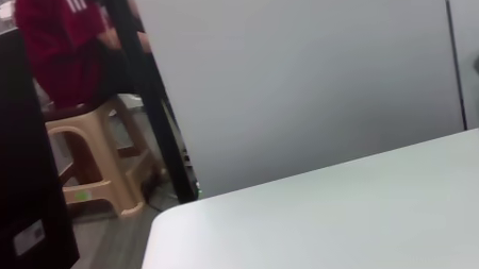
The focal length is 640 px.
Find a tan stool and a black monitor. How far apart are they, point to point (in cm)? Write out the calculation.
Tan stool: pixel (119, 186), depth ≈ 239.2 cm
Black monitor: pixel (22, 242), depth ≈ 84.1 cm
Gap across the image ≈ 34.6 cm
Depth gap = 239.2 - 84.1 = 155.1 cm
Total distance = √(gap across the image² + depth gap²) = √(34.6² + 155.1²) = 158.9 cm
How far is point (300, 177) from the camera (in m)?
0.776
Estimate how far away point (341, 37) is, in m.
0.837
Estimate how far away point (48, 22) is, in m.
2.124
